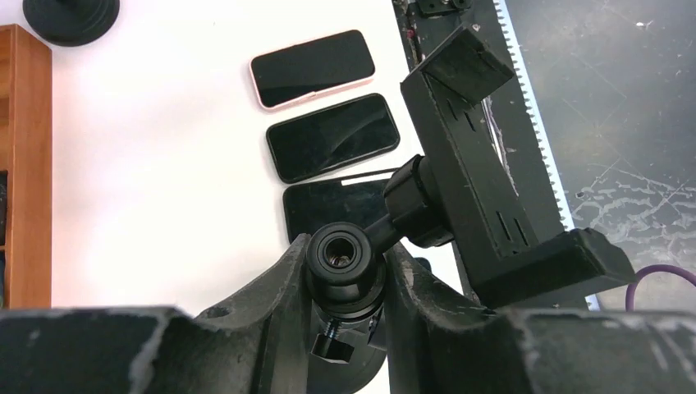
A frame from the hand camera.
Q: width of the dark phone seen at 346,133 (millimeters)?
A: 75
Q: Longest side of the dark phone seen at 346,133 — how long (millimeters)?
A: 149
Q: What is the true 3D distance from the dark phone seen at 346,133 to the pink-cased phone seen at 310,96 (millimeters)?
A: 66
